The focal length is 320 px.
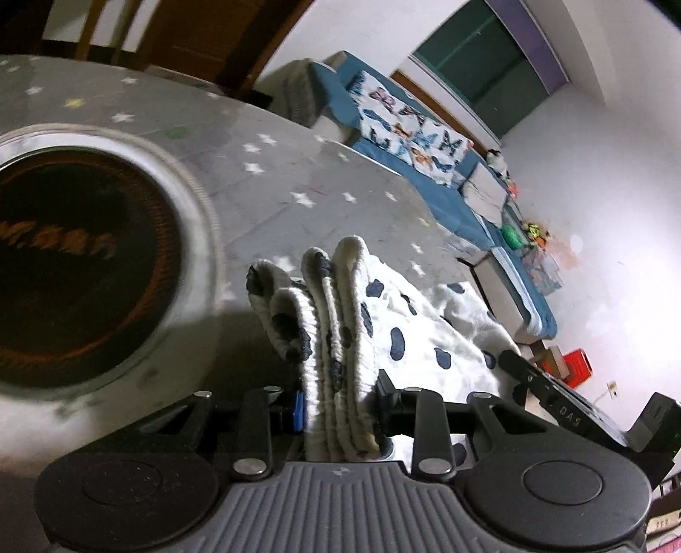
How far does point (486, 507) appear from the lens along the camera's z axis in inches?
1.81

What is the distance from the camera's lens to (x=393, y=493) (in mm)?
54

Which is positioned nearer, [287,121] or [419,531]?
[419,531]

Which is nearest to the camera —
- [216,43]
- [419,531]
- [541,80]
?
[419,531]

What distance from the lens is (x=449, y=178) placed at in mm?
2392

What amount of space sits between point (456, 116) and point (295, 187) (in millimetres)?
2997

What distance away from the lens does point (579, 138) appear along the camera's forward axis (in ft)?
7.741

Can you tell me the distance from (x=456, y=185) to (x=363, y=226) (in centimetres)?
254.6

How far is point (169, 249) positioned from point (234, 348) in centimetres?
9.8

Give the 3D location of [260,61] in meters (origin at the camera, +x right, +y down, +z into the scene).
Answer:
(-0.526, -1.507, 1.531)

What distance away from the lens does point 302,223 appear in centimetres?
35.0

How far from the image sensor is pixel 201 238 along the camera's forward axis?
0.826 ft

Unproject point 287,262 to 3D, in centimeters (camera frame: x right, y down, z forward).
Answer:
(-5.4, -3.6, 30.1)

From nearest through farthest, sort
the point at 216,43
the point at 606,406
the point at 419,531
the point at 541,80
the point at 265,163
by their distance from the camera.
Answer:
the point at 419,531 → the point at 265,163 → the point at 216,43 → the point at 606,406 → the point at 541,80

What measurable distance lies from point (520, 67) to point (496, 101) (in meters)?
0.541

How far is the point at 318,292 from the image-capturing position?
13.9 centimetres

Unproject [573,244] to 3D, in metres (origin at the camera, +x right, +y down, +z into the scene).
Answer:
(2.230, -0.540, 2.452)

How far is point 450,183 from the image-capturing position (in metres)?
2.446

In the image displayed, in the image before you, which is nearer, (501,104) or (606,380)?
(606,380)

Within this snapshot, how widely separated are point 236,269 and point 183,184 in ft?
0.357

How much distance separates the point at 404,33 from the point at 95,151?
220.9cm

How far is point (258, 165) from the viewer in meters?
0.356

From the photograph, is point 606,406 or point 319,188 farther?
point 606,406
